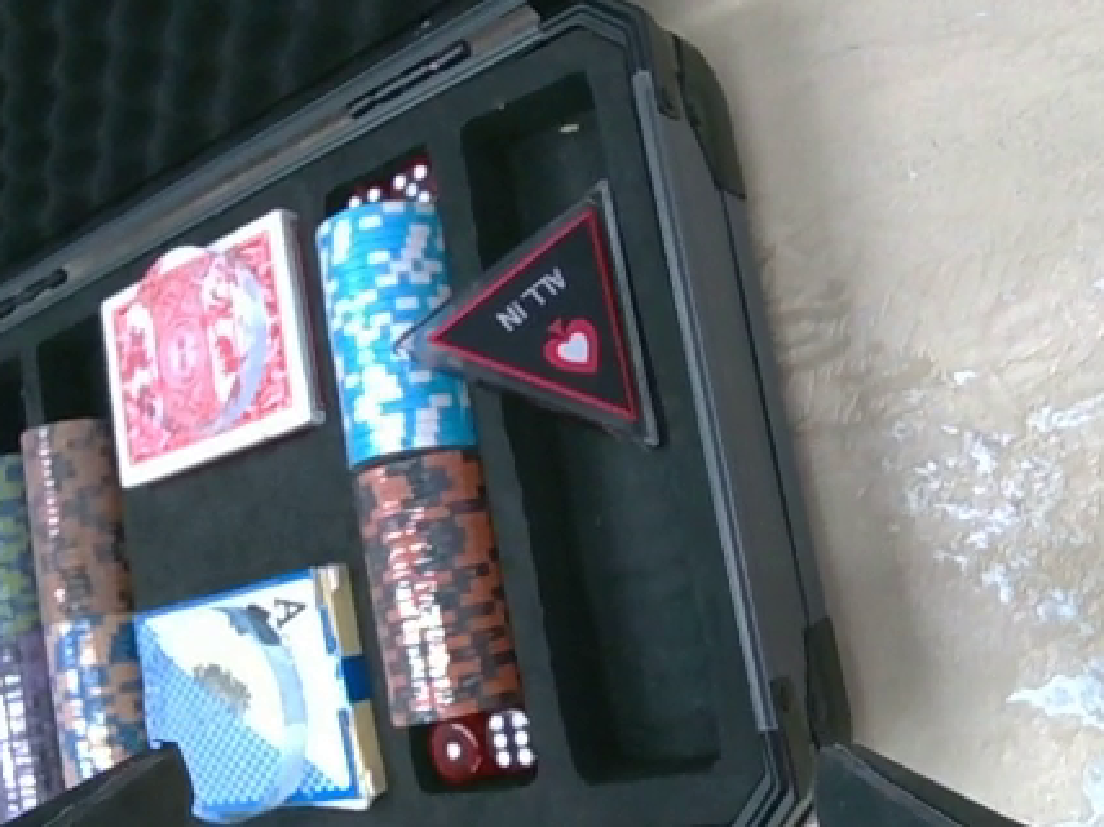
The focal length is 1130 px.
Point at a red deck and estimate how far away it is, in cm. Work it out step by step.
Position in the image: (210, 347)
Endpoints: (187, 246), (223, 455)
Apparent span = sqrt((223 - 187)**2 + (455 - 246)**2) = 212 px
Actual span ~ 6.4 cm
Depth = focal length * actual span / apparent span = 1130 * 6.4 / 212 = 34.1 cm
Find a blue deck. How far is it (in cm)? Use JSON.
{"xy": [259, 693], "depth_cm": 32.1}
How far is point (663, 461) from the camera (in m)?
0.29
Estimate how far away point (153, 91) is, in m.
0.36
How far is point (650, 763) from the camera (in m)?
0.28
